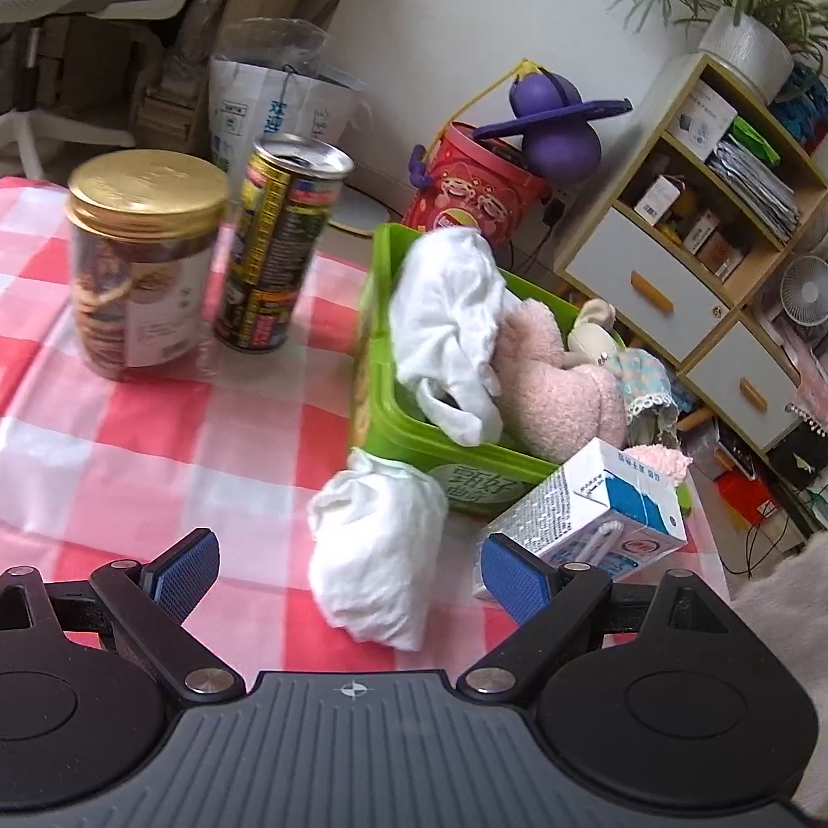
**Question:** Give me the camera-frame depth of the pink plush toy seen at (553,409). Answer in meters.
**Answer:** It's roughly 0.229 m from the lens.

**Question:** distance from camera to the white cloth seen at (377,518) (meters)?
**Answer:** Somewhere near 0.203 m.

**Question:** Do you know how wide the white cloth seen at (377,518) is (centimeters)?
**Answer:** Something like 5.6 cm.

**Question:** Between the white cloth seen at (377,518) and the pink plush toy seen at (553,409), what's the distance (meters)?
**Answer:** Estimated: 0.107 m.

